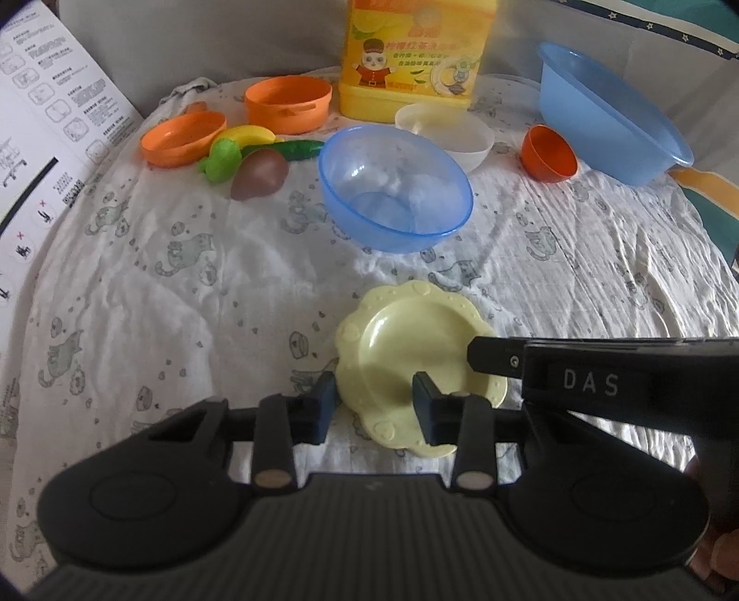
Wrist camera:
What's the range from the camera to the point at (119, 148)? Tell me briefly.
Answer: Roughly 31.4 cm from the viewpoint.
Depth reading at the point at (506, 150)? Tell me briefly.
Answer: 33.6 cm or so.
Need depth of the point at (415, 497) from the camera. Tell me briefly.
Answer: Roughly 5.6 cm from the viewpoint.
What is the distance between the camera and the point at (108, 359)? Tell me briefly.
Answer: About 16.8 cm from the camera.
Range to the point at (402, 400)? Tell me briefly.
Answer: Looks like 15.9 cm.
Could you estimate how far the point at (549, 39) is from the camera? Tell me briefly.
Answer: Roughly 38.3 cm from the viewpoint.
